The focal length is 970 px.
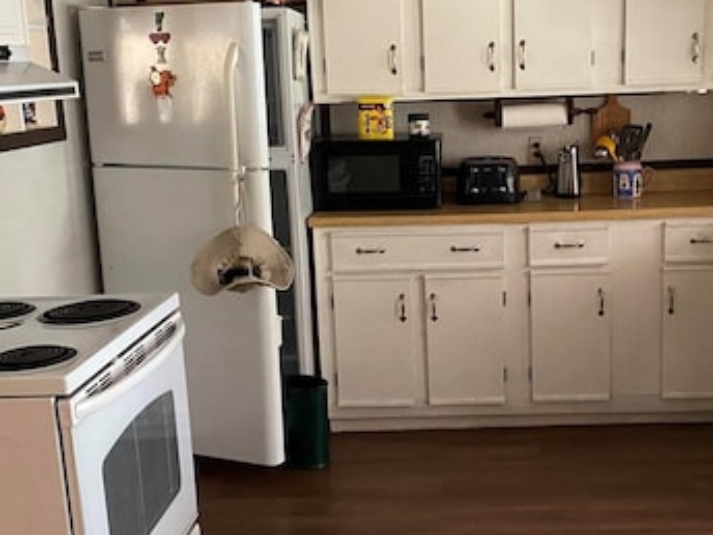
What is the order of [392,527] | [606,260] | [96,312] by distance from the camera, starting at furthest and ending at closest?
[606,260] > [392,527] > [96,312]

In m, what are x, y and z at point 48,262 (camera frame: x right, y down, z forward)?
(-1.07, -0.02, 3.53)

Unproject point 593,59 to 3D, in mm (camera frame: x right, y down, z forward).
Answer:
(1011, -888, 4079)

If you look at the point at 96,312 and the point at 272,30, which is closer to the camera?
the point at 96,312

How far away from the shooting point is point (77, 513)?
2.04 meters

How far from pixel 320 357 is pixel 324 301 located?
0.24 metres

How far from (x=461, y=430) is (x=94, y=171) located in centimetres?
182

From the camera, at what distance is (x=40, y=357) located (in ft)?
7.01

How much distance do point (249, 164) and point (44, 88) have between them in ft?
3.67

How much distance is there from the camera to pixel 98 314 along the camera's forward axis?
8.28 ft

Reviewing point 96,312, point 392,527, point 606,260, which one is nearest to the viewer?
point 96,312

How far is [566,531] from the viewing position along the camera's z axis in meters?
3.16

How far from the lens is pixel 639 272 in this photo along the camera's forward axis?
3.91m

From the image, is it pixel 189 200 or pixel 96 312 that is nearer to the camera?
pixel 96 312

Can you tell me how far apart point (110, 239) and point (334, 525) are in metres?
1.41

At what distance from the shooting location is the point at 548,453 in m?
3.84

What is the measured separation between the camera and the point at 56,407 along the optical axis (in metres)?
2.01

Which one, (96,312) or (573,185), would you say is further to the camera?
(573,185)

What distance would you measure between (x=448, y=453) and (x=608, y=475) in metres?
0.66

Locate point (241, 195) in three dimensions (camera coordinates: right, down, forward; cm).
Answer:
(-41, -26, 356)

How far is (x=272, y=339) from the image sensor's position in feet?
12.1

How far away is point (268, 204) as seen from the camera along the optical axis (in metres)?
3.59

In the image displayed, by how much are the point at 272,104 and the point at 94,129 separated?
0.67 meters
